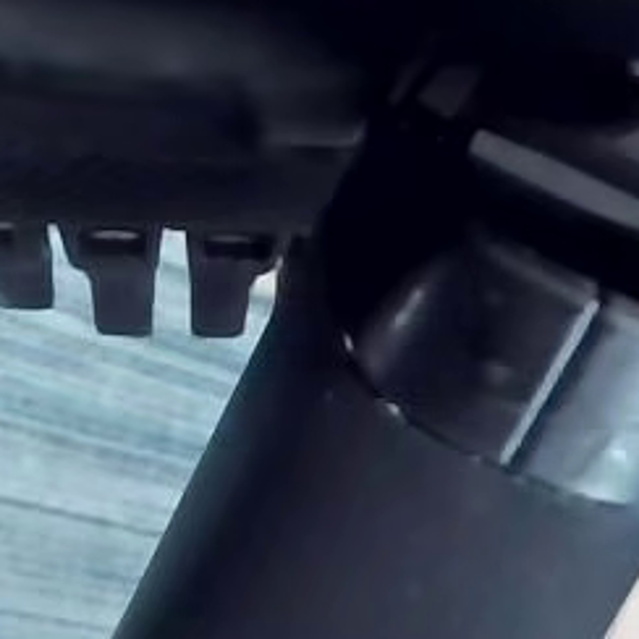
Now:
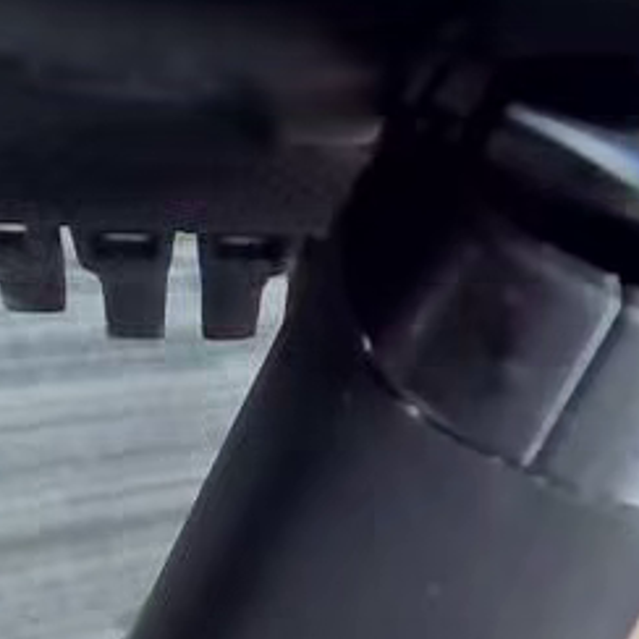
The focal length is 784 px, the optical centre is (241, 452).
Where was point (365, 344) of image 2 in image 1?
on the gripper
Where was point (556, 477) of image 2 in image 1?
moved
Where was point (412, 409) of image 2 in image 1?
moved
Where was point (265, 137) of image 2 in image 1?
on the gripper
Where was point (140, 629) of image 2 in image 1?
on the gripper
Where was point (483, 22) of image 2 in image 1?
on the gripper
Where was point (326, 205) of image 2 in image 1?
on the gripper
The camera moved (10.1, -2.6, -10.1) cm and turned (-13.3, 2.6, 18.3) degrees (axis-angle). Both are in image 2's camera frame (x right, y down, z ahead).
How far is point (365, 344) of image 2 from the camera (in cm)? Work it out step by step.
Match in image 1: it moves with the camera, so can't triangulate
Estimated depth ≈ 4.8 cm
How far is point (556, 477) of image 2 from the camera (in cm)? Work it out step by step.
Match in image 1: it moved, so can't triangulate
Estimated depth ≈ 4.6 cm
